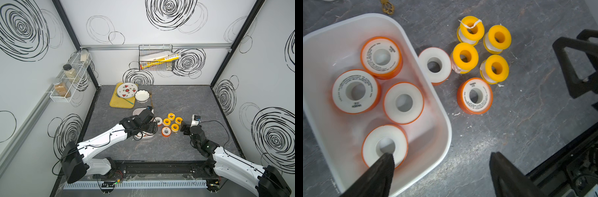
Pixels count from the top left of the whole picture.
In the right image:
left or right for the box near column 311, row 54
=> left
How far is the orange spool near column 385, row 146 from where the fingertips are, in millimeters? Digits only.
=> 178
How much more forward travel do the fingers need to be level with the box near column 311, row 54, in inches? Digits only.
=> 5.1
